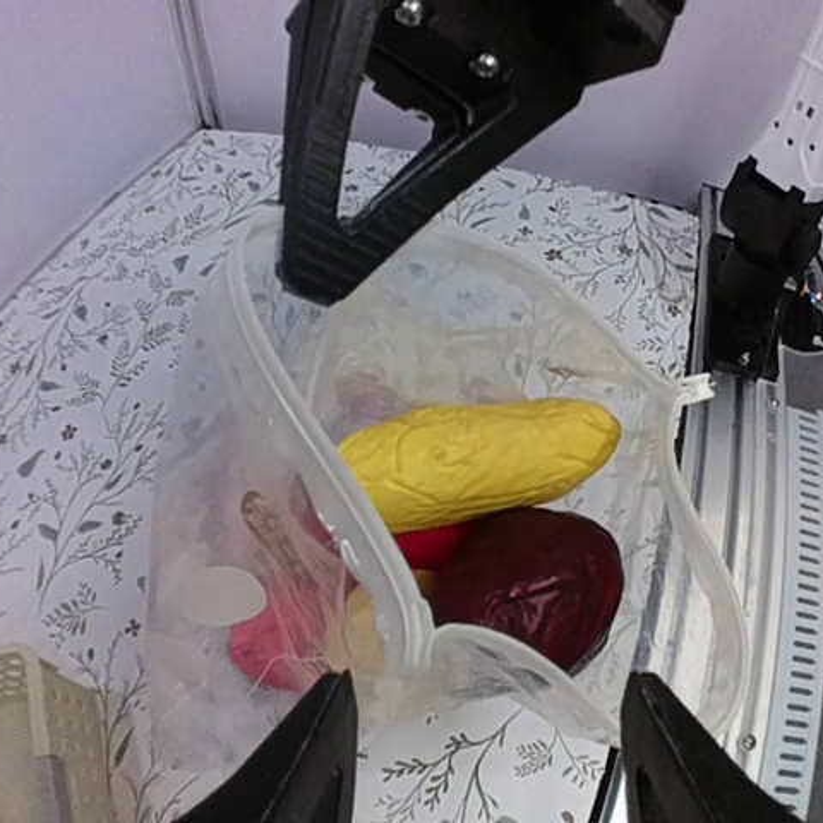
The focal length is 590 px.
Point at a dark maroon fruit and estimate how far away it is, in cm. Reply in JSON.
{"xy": [520, 583], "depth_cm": 19.9}
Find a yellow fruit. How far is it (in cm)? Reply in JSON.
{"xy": [470, 458], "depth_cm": 20.7}
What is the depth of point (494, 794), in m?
0.279
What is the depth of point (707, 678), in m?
0.322
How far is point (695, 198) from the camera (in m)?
0.673
